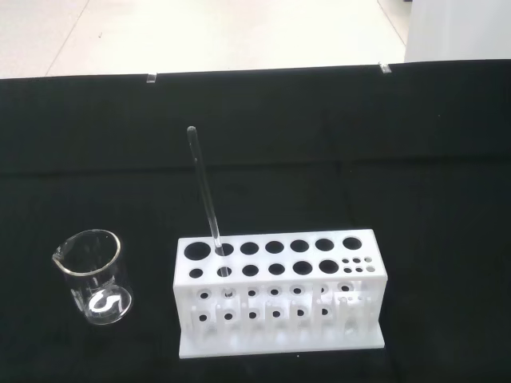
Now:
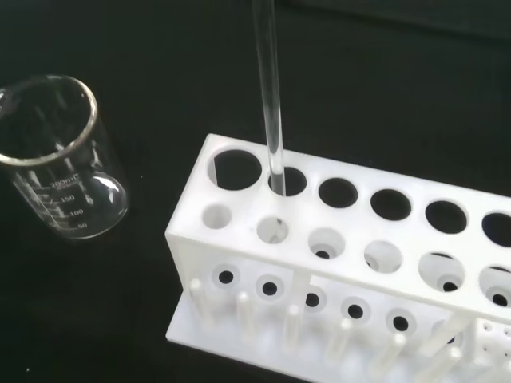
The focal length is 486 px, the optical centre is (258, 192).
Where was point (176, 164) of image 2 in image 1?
[155, 269]
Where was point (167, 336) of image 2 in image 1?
[180, 356]
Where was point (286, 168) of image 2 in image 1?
[222, 244]
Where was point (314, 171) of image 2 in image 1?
[236, 242]
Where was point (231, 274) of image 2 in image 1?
[205, 315]
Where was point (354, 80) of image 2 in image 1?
[244, 200]
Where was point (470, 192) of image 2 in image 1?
[308, 233]
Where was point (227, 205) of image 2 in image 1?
[199, 267]
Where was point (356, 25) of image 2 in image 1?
[236, 171]
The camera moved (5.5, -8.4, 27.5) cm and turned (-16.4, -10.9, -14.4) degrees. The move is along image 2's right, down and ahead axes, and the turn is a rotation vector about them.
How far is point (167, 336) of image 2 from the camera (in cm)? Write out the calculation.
In image 1: (180, 356)
Lens distortion: small
With the camera's turn undone = (180, 356) rotated by (16.4, 10.9, 14.4) degrees = (255, 199)
Disparity in y = 199 - 336 = -137 px
Pixels from centre = 199 - 192 = 7 px
Depth = (focal length * move down - pixels from centre * move ahead) / disparity = (486 * (-8.4) - 7 * 27.5) / (-137) = (-4082.4 - 192.5) / (-137) = -4274.9 / (-137) = 31.2 cm
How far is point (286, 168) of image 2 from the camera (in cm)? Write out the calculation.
In image 1: (222, 244)
Lens distortion: small
With the camera's turn undone = (222, 244) rotated by (16.4, 10.9, 14.4) degrees = (320, 106)
Disparity in y = 106 - 168 = -62 px
Pixels from centre = 106 - 192 = -86 px
Depth = (focal length * move down - pixels from centre * move ahead) / disparity = (486 * (-8.4) - (-86) * 27.5) / (-62) = (-4082.4 - (-2365)) / (-62) = -1717.4 / (-62) = 27.7 cm
